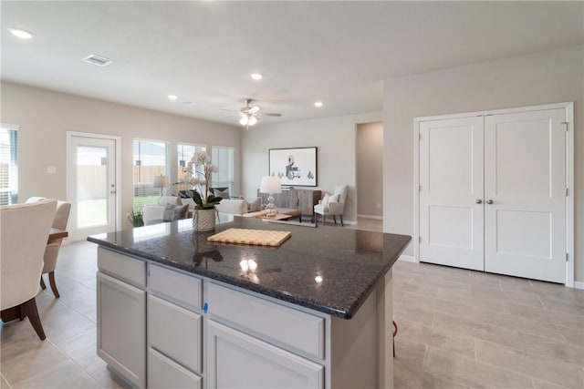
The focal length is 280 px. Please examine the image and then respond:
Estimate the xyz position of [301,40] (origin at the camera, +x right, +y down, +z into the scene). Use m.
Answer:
(0.10, -1.65, 3.00)

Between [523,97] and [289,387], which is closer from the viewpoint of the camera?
[289,387]

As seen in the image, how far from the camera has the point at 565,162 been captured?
3.16m

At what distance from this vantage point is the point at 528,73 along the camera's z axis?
3.31m

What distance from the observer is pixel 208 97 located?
17.2 ft

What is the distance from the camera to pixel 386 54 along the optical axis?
331 cm

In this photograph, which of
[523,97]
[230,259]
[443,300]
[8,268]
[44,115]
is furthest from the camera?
[44,115]

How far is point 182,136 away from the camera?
23.3 feet

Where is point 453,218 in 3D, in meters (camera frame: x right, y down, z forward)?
(2.18, 0.32, 3.77)

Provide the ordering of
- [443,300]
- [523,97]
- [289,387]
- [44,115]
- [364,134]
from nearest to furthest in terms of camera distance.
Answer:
[289,387], [443,300], [523,97], [44,115], [364,134]

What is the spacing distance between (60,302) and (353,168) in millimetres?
6058

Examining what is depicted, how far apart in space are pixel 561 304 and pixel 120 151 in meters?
7.20

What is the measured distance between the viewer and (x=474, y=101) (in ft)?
11.8

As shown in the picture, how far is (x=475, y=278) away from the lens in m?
3.45

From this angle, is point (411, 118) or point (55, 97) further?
point (55, 97)

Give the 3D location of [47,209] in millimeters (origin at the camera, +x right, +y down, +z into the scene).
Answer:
(-1729, 110, 1988)

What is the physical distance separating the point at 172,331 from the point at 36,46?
12.1ft

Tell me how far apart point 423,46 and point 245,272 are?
10.6 feet

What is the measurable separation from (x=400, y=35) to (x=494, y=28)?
0.89 meters

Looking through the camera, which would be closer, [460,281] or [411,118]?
[460,281]

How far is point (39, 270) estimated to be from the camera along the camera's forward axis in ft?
6.89

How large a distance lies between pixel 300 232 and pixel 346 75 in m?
3.00

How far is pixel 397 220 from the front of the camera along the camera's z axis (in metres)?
4.17
